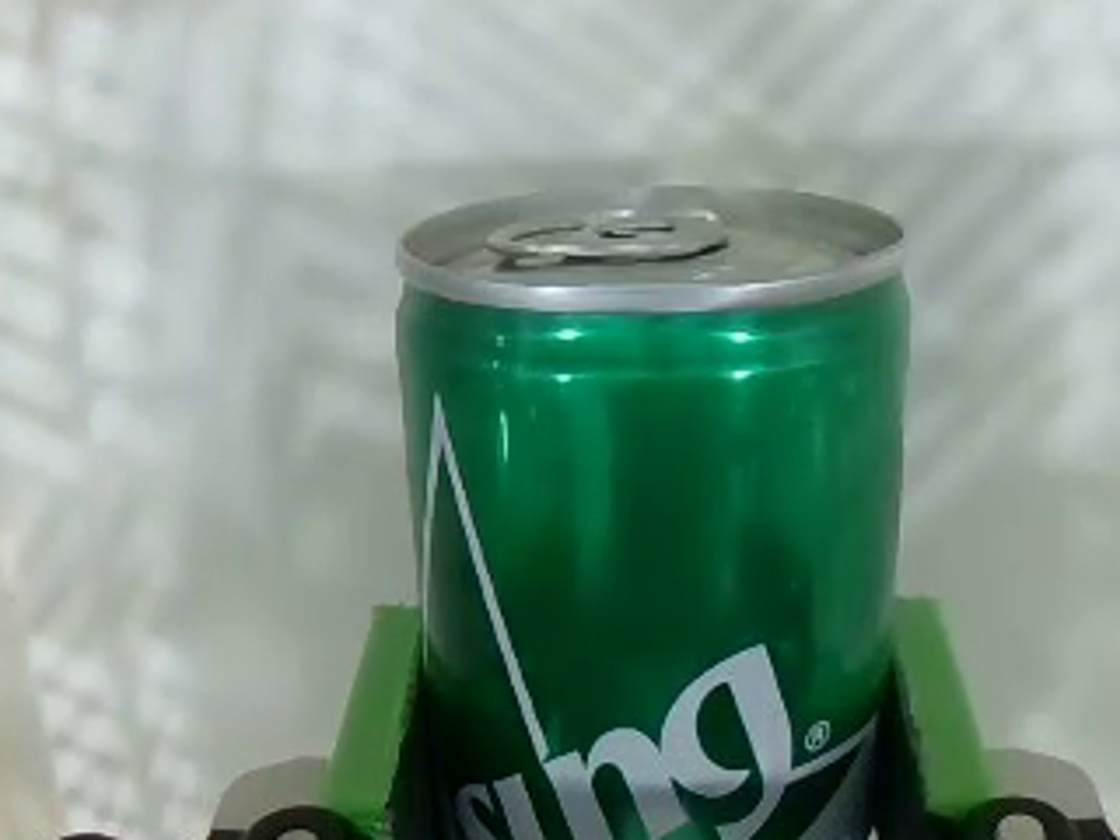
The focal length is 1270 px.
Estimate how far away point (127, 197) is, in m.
0.173
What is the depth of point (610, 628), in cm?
11.1
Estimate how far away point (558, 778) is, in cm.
11.6
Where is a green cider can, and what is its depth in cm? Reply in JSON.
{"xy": [656, 372], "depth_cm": 10.7}
